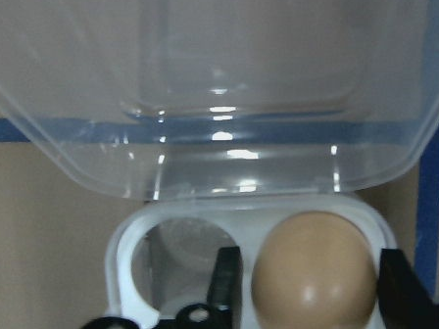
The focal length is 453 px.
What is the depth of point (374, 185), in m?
0.185
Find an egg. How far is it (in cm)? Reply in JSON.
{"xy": [314, 283], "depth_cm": 13.5}
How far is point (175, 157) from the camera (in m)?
0.184
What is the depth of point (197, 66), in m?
0.179
